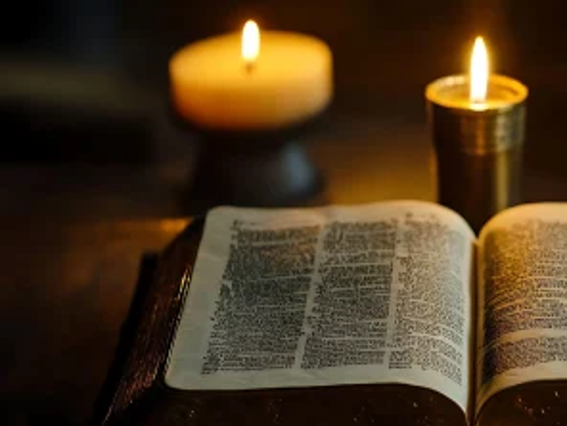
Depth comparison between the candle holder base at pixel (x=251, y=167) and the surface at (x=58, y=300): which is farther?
candle holder base at pixel (x=251, y=167)

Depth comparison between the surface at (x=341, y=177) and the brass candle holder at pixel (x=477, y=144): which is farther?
surface at (x=341, y=177)

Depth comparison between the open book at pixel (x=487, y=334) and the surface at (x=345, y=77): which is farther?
surface at (x=345, y=77)

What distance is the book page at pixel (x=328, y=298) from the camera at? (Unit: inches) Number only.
30.1

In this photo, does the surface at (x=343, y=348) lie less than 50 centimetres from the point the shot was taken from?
Nope.

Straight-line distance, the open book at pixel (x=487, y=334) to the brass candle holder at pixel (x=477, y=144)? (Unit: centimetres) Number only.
13.7

